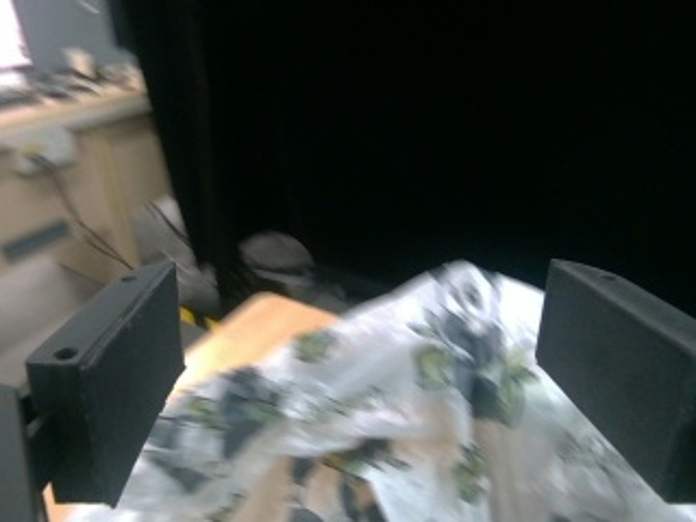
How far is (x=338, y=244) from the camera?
1602 millimetres

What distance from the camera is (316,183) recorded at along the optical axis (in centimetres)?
153.3

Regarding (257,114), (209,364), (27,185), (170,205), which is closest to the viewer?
(209,364)

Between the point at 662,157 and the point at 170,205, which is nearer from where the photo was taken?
the point at 662,157

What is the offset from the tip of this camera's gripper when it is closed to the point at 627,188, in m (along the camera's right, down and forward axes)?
(0.586, -0.161, 0.930)

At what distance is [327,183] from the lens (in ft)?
4.954

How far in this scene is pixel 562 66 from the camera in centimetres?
101.0

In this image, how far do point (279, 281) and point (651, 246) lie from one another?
1114 mm

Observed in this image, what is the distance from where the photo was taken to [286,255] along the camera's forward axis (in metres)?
1.851

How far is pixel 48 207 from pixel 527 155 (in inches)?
52.53

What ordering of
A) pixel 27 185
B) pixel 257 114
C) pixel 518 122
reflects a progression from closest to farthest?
pixel 518 122
pixel 27 185
pixel 257 114

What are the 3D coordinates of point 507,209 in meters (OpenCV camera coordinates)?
(0.396, -0.128, 1.215)

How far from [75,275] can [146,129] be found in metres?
0.717

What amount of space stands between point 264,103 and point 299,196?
1.067 feet

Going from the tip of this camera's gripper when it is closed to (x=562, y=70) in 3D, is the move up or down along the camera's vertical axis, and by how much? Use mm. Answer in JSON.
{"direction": "up", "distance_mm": 402}

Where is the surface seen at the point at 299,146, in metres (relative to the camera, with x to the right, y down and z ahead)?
(-0.160, -0.366, 1.503)

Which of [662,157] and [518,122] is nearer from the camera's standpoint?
[662,157]

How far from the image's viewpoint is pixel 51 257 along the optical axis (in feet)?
6.373

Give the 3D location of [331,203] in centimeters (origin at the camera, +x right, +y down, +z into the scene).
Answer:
(-5.6, -18.8, 153.7)

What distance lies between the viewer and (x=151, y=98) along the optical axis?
1260 millimetres

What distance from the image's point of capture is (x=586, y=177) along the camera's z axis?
1.079 meters

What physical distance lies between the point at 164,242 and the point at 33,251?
0.638 meters

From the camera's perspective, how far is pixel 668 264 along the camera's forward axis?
3.512 ft

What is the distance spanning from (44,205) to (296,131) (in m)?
0.795

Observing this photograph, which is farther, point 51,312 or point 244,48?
point 51,312

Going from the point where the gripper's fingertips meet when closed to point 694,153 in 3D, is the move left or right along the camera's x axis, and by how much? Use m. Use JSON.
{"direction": "right", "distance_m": 0.659}

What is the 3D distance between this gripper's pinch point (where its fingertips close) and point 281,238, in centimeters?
178.0
